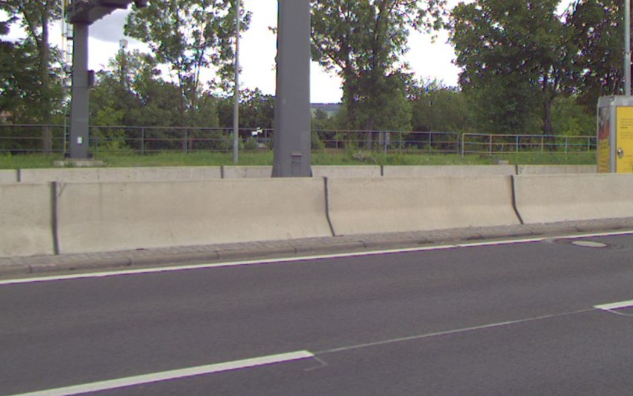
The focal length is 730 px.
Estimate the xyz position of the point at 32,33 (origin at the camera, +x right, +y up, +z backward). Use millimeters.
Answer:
(-12279, 6782, -30995)

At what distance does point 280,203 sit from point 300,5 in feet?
15.3

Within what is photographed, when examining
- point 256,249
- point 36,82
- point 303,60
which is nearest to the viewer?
point 256,249

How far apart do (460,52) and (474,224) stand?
39.5 meters

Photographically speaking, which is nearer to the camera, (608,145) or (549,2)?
(608,145)

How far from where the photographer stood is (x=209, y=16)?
33761 mm

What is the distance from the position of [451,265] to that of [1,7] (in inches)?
1194

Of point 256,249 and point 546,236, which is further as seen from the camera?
point 546,236

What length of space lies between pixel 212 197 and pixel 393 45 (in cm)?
3189

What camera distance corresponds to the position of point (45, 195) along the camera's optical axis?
26.0ft

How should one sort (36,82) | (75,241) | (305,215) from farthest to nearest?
(36,82) > (305,215) > (75,241)

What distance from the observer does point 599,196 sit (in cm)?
1292

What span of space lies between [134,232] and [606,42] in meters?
45.3

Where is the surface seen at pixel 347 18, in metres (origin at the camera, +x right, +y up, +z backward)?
(1.67, 9.27, -38.78)

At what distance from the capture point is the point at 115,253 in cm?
787

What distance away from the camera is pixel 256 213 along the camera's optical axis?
9229mm

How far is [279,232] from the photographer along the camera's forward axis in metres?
9.27

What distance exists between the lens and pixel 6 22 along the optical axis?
1192 inches

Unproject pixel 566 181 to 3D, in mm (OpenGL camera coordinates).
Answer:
(4206, 280, -12480)

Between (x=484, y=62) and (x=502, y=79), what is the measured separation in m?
1.56

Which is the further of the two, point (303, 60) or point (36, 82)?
point (36, 82)

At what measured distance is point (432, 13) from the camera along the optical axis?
41.2 meters

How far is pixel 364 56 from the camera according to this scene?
132 ft
